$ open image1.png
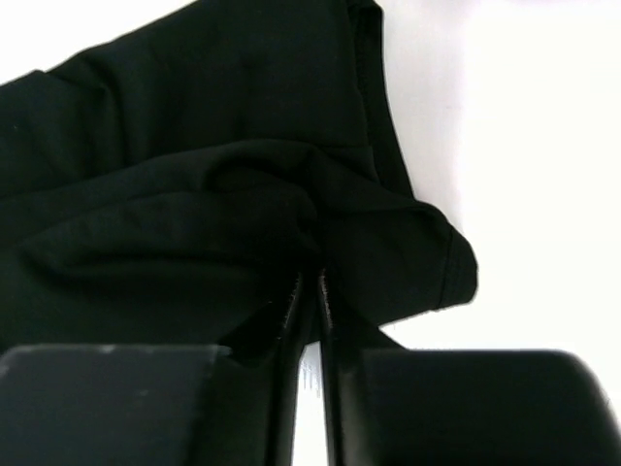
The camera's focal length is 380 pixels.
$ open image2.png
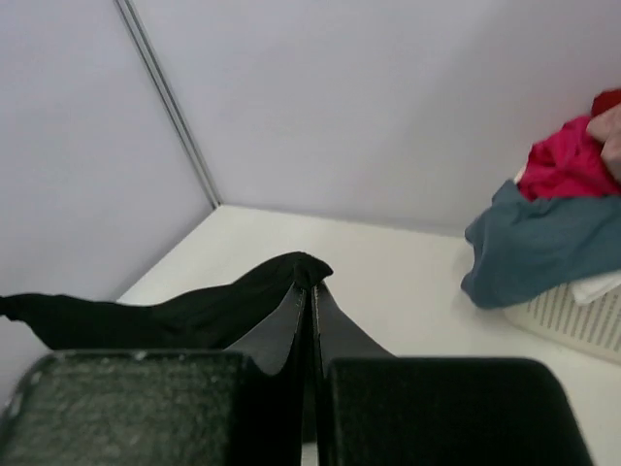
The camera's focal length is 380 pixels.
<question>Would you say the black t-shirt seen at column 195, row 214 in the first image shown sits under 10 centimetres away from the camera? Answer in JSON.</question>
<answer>{"answer": false}</answer>
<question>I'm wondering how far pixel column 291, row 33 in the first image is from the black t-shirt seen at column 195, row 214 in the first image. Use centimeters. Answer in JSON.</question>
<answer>{"answer_cm": 9.0}</answer>
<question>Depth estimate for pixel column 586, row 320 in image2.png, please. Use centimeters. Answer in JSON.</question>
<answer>{"answer_cm": 51.0}</answer>
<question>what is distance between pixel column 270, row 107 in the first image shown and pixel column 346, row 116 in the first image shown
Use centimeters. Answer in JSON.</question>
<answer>{"answer_cm": 3.4}</answer>
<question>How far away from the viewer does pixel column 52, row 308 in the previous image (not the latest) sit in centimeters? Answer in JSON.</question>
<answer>{"answer_cm": 16.1}</answer>
